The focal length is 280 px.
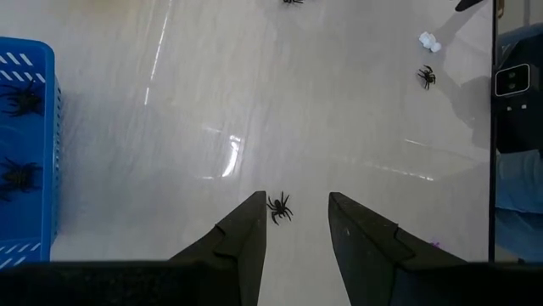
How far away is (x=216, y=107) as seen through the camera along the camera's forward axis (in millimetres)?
279

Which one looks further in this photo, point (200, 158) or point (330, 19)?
point (330, 19)

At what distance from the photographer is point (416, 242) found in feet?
0.218

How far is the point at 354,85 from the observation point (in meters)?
0.343

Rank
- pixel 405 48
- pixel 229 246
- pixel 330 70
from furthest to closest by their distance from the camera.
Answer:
pixel 405 48 > pixel 330 70 > pixel 229 246

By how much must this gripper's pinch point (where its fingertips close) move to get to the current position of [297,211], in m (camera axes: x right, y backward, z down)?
(0.016, -0.192, 0.042)

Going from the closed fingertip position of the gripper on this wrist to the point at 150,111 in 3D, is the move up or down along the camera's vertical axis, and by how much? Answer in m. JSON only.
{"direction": "up", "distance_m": 0.060}

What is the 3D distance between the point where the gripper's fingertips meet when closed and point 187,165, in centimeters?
18.1

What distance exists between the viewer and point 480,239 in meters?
0.405

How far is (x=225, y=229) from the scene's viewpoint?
72 mm

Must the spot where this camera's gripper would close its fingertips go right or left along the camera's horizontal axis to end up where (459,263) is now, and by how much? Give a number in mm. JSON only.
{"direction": "right", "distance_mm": 28}

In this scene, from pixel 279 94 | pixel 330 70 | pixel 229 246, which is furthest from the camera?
pixel 330 70

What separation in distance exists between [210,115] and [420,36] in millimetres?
327

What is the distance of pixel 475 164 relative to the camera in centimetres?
41.5

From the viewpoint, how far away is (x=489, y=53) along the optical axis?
0.450 metres

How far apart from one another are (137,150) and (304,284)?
21.9 cm

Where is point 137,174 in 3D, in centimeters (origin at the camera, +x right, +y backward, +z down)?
(-12.3, -24.8, 1.7)

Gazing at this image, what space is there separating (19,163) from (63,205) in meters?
0.045

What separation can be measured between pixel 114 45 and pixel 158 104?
0.064 metres

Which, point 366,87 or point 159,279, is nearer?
point 159,279

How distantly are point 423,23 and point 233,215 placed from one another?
44.5 centimetres

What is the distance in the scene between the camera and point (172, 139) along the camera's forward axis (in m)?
0.261

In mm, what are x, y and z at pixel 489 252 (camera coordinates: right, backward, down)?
(324, -409, 146)

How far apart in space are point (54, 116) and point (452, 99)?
477 millimetres

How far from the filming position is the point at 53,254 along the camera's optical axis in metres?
0.221

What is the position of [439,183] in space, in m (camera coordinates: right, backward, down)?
(0.232, -0.383, 0.038)

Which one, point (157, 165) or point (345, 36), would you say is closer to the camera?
point (157, 165)
